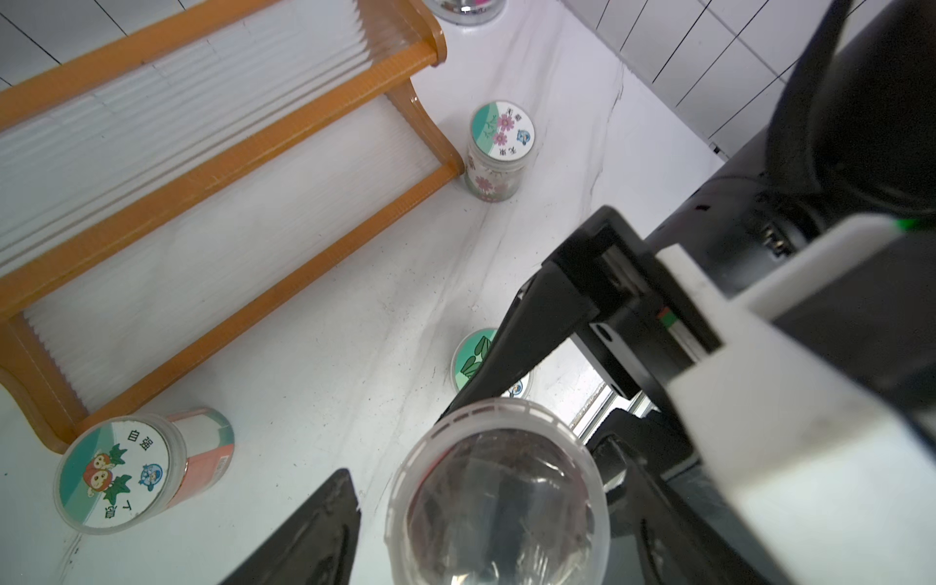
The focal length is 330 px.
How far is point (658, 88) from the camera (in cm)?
59.1
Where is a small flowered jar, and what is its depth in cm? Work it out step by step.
Position in the image: (502, 139)
Edges: (468, 148), (531, 154)
Size in pixels = √((531 − 468)² + (154 − 148)²) = 63 px
Actual size ≈ 7.3 cm
Distance from the camera = focal length × actual size ÷ size in pixels = 330 × 7.3 ÷ 63 = 38.2 cm
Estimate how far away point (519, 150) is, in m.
0.38
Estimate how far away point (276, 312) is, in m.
0.38
